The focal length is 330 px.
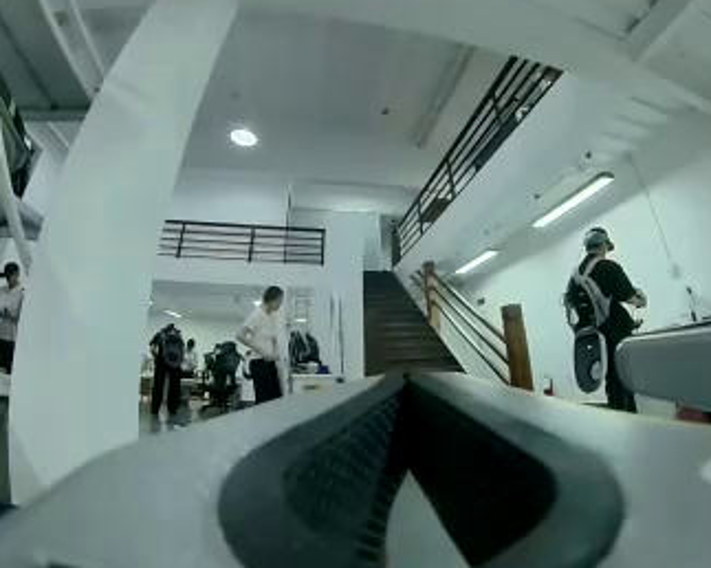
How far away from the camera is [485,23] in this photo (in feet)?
4.049

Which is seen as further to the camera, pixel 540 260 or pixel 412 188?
pixel 412 188

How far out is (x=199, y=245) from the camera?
19.129 ft

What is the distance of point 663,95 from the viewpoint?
1705 mm

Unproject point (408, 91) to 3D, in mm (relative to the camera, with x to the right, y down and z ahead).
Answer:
(891, -3368, 5137)

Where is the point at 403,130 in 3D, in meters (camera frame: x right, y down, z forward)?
(0.951, -3.073, 6.161)

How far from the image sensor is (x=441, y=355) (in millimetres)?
3834

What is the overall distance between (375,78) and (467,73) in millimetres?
1610

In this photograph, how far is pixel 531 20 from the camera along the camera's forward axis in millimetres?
1251

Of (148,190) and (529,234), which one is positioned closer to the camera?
(148,190)

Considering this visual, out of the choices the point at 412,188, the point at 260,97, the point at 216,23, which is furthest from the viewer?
the point at 412,188

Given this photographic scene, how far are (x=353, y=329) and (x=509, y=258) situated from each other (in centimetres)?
305.7

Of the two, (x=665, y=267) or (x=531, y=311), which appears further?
(x=531, y=311)

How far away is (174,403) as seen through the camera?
4.435 m

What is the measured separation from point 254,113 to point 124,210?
574.6 cm

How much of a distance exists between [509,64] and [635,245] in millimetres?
2291

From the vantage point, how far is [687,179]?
1.955m

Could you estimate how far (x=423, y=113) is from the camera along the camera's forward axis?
5.703 m

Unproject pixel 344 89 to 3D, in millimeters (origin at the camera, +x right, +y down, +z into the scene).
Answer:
(-247, -3294, 5041)

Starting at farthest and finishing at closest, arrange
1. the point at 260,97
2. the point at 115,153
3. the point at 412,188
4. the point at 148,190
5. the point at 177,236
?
the point at 412,188 → the point at 177,236 → the point at 260,97 → the point at 148,190 → the point at 115,153

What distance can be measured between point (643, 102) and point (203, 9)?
3055mm

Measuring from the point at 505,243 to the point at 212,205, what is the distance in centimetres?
535.0

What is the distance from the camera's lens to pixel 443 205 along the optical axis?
15.436 ft
